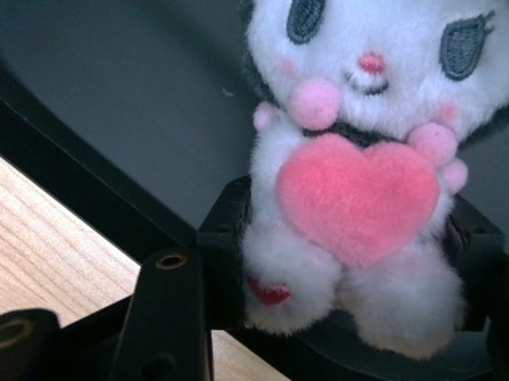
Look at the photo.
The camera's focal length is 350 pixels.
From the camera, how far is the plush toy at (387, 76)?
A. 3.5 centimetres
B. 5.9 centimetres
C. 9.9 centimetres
B

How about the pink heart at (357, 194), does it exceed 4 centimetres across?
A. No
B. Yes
A

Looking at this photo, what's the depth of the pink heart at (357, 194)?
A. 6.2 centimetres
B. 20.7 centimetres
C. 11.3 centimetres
A

